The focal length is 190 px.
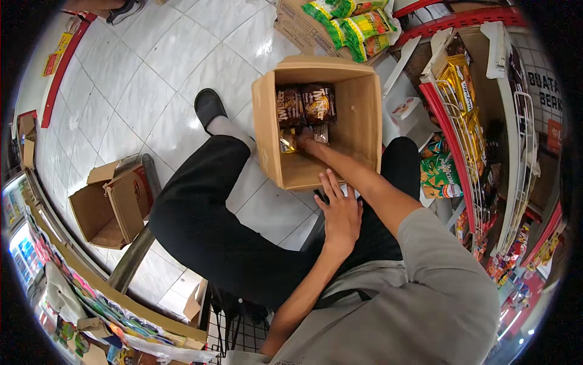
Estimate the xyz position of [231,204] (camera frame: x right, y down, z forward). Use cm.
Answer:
(-28.1, 11.3, 87.0)

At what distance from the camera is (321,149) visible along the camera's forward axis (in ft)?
1.715

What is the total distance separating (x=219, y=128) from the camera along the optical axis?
69.2 centimetres

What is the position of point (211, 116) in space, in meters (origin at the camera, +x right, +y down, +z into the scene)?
(-0.328, -0.271, 0.698)

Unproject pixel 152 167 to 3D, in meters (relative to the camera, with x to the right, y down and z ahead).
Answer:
(-0.647, -0.066, 0.705)

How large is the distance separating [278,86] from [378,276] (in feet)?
2.151

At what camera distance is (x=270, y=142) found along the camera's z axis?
16.69 inches

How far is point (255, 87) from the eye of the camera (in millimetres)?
427

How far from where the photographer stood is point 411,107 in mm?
608

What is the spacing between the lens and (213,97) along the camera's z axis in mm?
689

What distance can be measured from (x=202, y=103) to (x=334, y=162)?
0.607 m

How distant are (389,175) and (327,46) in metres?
0.507

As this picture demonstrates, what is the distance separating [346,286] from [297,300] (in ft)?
0.415

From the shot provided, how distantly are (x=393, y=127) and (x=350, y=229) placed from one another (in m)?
0.577

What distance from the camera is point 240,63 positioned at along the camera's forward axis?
2.194 feet

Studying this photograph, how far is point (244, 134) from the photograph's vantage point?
75.1cm

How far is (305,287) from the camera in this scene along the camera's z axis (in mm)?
347
